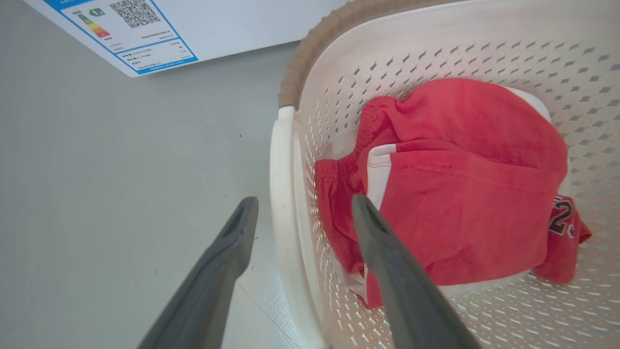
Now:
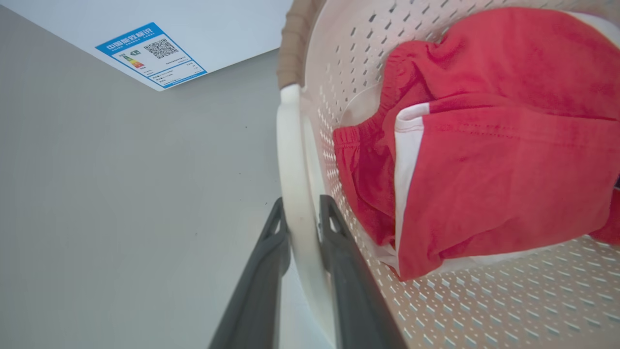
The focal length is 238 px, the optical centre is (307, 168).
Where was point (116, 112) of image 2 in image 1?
[111, 125]
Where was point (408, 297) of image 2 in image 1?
[372, 323]
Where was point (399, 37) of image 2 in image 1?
[376, 91]
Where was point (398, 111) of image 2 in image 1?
[370, 148]
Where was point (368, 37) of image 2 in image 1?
[352, 86]
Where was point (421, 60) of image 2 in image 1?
[390, 110]
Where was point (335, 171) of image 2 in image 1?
[314, 196]
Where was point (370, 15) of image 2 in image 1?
[355, 69]
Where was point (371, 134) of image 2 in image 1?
[347, 169]
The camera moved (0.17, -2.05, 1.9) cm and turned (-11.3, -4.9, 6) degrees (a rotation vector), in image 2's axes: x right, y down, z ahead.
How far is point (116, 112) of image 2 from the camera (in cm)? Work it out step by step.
In image 1: (111, 125)
Lens distortion: small
Corrected for the turn = (111, 125) rotated by (11.3, 4.9, -6) degrees = (129, 99)
Parallax in x = 129 − 116 = 13 px
Pixels from centre = 129 − 307 = -178 px
Depth = (focal length × move right − pixels from centre × move ahead) / parallax = (238 × 0.17 − (-178) × 1.9) / 13 = (40.46 − (-338.2)) / 13 = 378.66 / 13 = 29.1 cm
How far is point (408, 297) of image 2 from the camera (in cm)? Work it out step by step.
In image 1: (372, 323)
Lens distortion: small
Corrected for the turn = (372, 323) rotated by (11.3, 4.9, -6) degrees = (400, 259)
Parallax in y = 259 − 297 = -38 px
Pixels from centre = 259 − 168 = 91 px
Depth = (focal length × move down − pixels from centre × move ahead) / parallax = (238 × (-2.05) − 91 × 1.9) / (-38) = (-487.9 − 172.9) / (-38) = -660.8 / (-38) = 17.4 cm
